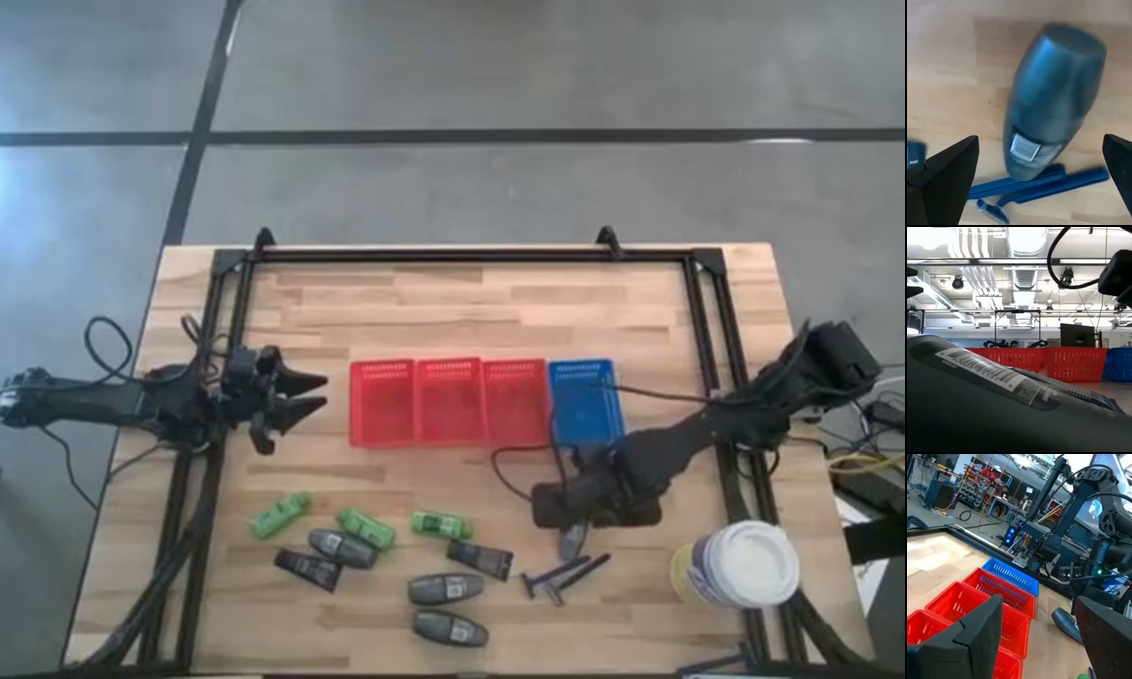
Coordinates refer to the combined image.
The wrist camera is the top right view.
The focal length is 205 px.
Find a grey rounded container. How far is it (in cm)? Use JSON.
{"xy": [1050, 97], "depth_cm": 10.1}
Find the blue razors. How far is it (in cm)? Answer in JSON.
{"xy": [1034, 186], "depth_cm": 17.4}
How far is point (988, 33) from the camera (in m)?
0.12
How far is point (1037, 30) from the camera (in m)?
0.12
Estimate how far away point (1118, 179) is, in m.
0.09
